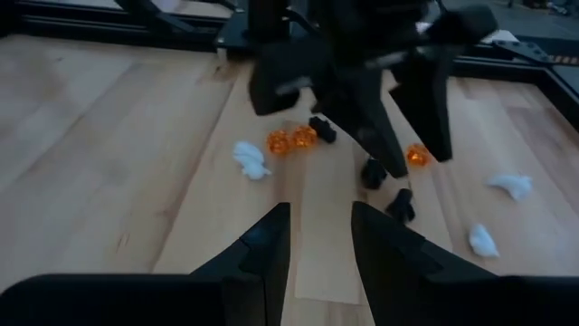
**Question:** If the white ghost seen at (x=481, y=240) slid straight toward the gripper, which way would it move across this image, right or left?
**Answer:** left

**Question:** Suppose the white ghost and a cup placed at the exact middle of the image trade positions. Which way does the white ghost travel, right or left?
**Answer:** left

